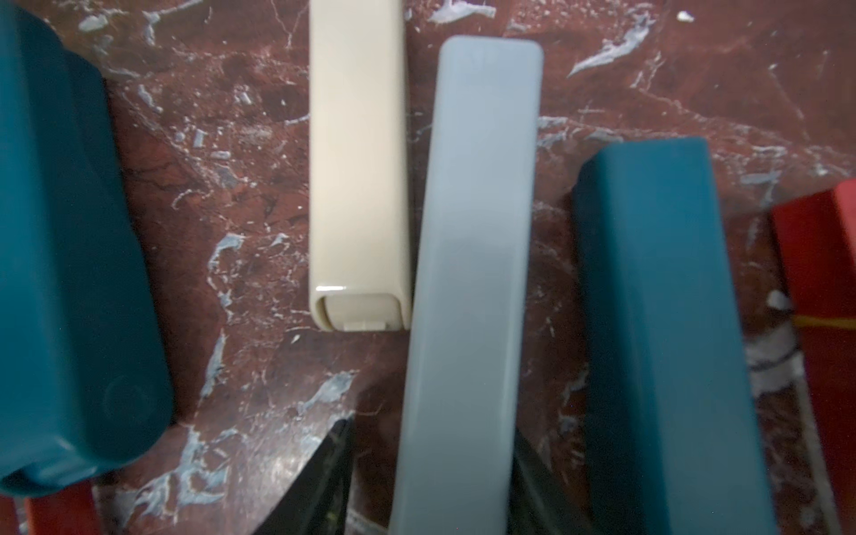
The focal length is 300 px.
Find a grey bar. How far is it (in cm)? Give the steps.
Position in the image: (468, 278)
Opposite edges: (415, 284), (526, 293)
Size in the image = sqrt((526 - 415)**2 + (293 - 284)**2) = 111 px
Actual size ~ 2.7 cm
Distance = focal length * actual size / size in the image = 300 * 2.7 / 111 = 7.3 cm
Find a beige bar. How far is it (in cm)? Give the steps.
Position in the image: (360, 162)
Opposite edges: (309, 165), (406, 165)
Size in the image = 406 - 309 = 97 px
Actual size ~ 2.6 cm
Distance = focal length * actual size / size in the image = 300 * 2.6 / 97 = 8.0 cm
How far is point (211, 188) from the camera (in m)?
0.12
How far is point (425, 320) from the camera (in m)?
0.07
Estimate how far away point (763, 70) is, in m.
0.11
